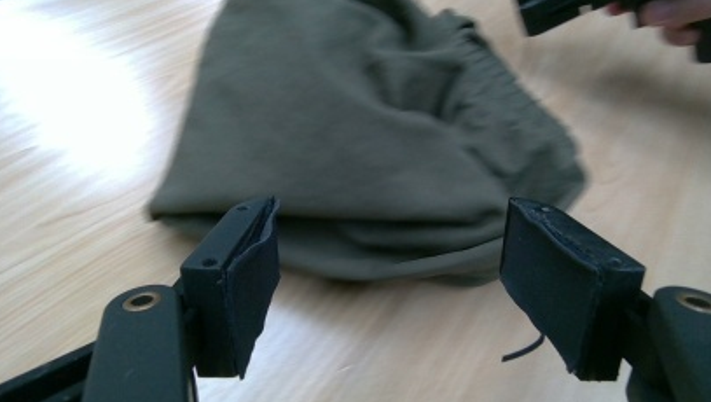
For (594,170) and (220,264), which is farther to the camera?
(594,170)

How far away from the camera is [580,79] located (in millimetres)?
320

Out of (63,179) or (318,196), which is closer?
(318,196)

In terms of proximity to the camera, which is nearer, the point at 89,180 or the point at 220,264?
the point at 220,264

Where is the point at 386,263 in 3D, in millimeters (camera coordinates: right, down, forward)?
(15, 29, 177)

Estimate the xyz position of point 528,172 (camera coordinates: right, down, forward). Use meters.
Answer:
(0.086, -0.014, 0.187)

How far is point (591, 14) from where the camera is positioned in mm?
386

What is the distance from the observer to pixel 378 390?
167 millimetres

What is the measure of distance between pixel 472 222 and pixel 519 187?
3.7 cm

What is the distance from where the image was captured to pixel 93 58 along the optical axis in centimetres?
28.0

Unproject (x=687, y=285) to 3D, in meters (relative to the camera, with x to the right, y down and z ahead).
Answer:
(0.189, 0.048, 0.212)

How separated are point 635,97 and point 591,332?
32.9 cm

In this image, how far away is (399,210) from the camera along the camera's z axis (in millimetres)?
164

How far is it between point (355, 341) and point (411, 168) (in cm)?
8.5

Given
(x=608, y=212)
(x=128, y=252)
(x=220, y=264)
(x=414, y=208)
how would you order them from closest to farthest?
(x=220, y=264), (x=414, y=208), (x=128, y=252), (x=608, y=212)

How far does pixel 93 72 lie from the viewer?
10.70 inches

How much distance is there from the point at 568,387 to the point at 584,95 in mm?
235

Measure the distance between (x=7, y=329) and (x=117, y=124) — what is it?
131mm

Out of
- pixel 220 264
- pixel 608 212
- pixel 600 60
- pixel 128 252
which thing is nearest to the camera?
pixel 220 264

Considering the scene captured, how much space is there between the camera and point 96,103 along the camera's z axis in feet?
0.832

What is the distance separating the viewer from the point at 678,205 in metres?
0.247

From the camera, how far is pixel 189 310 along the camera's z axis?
69mm
